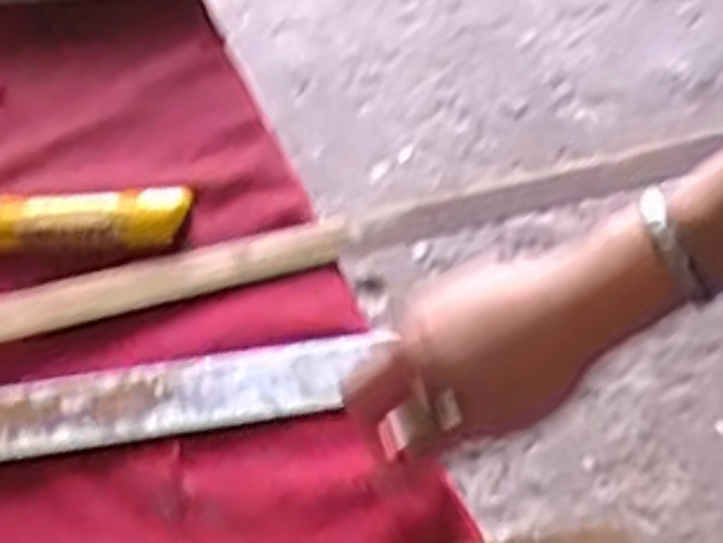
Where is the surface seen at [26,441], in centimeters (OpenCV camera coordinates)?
(-16.7, 8.4, 66.1)

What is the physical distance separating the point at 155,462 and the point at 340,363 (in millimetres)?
107

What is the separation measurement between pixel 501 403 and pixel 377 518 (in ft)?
0.37

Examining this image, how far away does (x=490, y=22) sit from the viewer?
2.06 m

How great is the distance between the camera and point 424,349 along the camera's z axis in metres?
0.59

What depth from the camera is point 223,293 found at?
28.48 inches

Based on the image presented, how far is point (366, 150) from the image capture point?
1863 millimetres

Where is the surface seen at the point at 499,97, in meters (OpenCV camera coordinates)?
(0.199, -0.253, 1.934)

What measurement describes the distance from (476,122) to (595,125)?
0.17 m

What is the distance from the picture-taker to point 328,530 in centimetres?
64.0

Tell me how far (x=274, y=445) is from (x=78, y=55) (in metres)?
0.33

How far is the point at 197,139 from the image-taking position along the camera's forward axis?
0.80 metres

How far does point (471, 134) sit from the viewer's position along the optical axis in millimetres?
1878

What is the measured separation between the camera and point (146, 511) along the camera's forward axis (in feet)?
2.12

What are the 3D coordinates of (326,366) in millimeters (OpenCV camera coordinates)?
(-19, 48, 692)

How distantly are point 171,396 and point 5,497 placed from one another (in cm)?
9.5

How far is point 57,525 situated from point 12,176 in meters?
0.24

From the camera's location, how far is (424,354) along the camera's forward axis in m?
0.59
